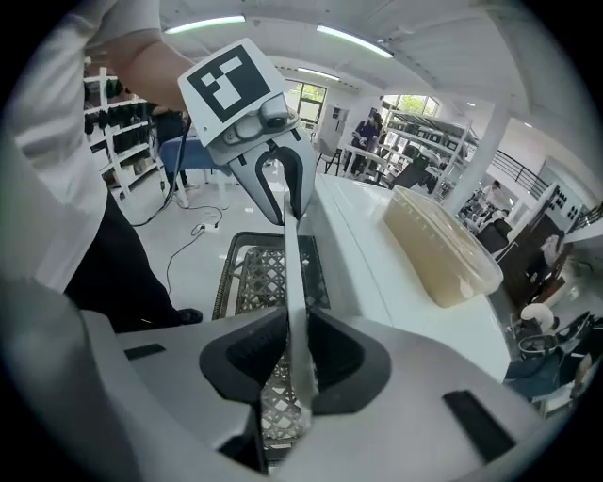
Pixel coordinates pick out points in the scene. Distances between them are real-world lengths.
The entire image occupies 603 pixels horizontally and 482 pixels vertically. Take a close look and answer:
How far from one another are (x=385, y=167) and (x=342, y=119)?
348.5cm

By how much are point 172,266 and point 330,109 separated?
6311 millimetres

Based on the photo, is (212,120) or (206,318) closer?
(212,120)

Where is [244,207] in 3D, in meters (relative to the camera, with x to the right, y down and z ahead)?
(-0.693, -0.385, 1.663)

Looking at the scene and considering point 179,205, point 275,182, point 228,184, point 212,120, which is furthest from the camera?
point 275,182

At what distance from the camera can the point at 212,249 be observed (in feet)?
3.87

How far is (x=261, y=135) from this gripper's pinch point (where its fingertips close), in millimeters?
169

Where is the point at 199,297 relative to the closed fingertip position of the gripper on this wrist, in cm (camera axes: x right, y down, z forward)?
(-74.5, 37.7, 77.6)

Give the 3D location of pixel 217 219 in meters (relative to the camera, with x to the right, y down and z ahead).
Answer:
(-0.919, -0.210, 1.429)

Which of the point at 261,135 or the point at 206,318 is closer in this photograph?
the point at 261,135

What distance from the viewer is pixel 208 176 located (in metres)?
2.03

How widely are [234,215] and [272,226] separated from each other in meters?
0.48

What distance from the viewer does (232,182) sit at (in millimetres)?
2011

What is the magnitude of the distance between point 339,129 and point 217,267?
620.5 centimetres

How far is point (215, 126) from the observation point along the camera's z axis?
4.04 inches

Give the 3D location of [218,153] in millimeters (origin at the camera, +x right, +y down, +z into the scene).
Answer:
(-91, -94, 131)

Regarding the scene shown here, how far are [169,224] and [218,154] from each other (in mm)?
1783

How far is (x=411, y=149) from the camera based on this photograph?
2.02 meters

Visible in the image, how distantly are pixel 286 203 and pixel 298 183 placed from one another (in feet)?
0.14

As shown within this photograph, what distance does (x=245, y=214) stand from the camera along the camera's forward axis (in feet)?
5.19

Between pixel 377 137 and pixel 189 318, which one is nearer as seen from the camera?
pixel 189 318

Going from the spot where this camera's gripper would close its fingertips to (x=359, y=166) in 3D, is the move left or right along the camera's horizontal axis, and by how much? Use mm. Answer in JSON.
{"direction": "right", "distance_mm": 1498}

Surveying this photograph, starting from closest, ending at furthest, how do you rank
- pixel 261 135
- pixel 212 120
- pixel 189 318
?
pixel 212 120 → pixel 261 135 → pixel 189 318

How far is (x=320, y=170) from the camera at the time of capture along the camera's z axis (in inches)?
123.88

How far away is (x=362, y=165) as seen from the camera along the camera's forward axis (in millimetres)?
3253

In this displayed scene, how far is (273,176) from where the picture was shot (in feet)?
8.53

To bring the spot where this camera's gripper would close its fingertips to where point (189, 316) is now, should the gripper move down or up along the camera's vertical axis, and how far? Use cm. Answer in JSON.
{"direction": "down", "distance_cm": 45.2}
